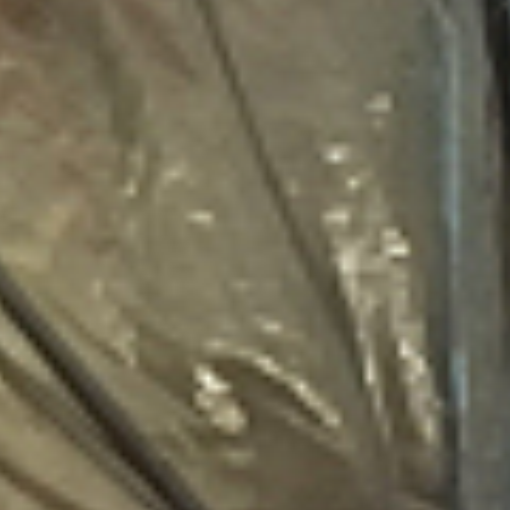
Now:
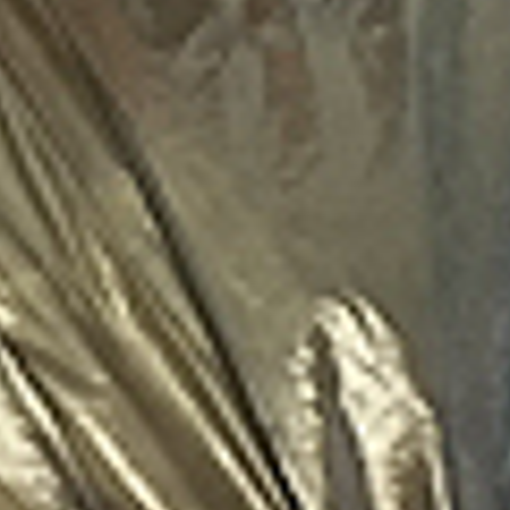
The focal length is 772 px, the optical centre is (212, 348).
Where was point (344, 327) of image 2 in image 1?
out of view
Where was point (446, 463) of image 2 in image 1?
out of view
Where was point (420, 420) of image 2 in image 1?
out of view
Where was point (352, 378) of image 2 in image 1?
out of view
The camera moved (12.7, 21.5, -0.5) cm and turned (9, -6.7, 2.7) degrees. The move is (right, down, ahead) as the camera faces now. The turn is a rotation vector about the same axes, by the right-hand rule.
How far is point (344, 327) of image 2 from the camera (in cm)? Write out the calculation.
Same point in image 1: out of view, so can't triangulate
Estimated depth ≈ 12.5 cm
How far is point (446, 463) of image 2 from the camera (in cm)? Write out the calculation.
Same point in image 1: out of view, so can't triangulate
Estimated depth ≈ 12.3 cm
